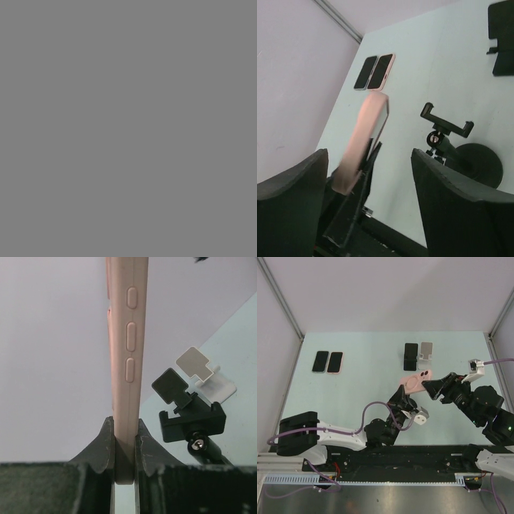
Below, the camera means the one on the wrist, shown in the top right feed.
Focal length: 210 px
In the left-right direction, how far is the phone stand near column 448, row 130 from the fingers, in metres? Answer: right by 0.114
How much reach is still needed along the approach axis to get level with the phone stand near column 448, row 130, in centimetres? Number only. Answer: 11.1
